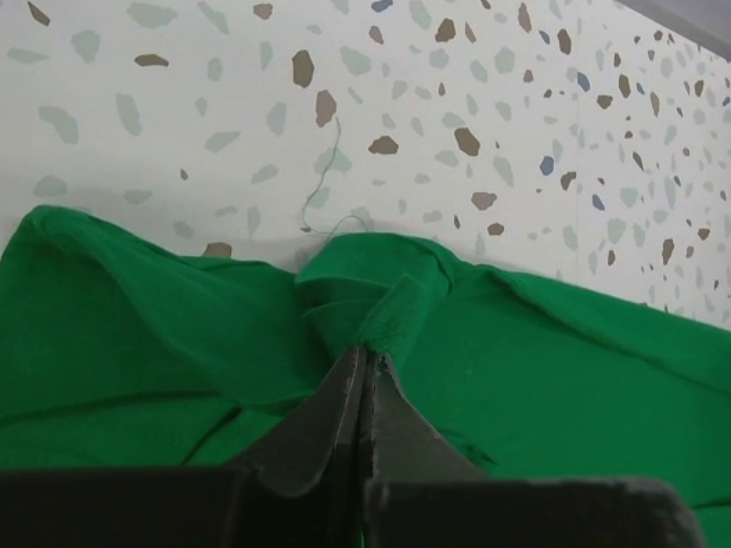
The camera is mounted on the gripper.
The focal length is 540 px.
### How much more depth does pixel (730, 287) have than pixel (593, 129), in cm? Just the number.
7.8

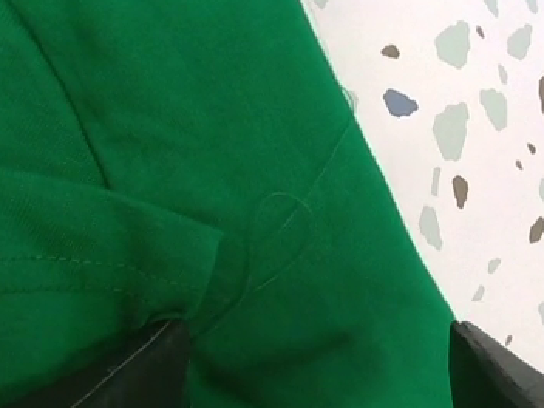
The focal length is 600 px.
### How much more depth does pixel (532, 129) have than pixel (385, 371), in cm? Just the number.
7.9

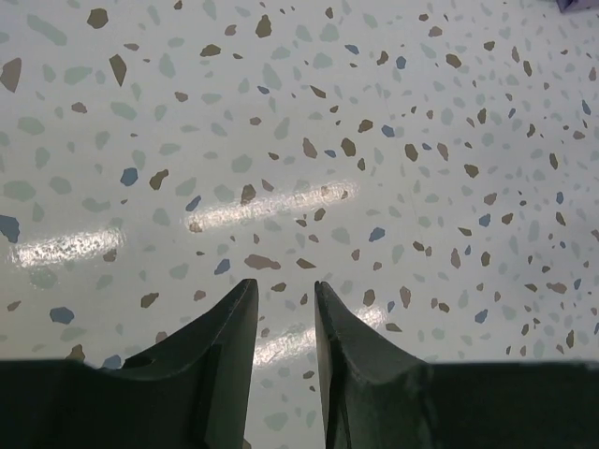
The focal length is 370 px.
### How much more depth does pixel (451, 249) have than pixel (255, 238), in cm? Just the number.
6.2

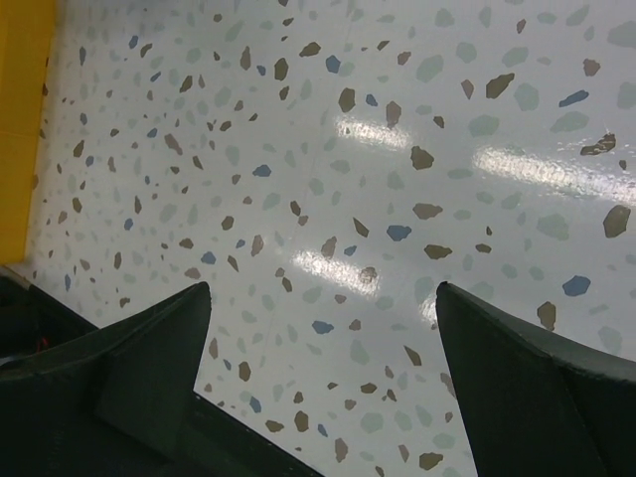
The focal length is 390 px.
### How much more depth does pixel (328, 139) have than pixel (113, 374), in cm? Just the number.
23.7

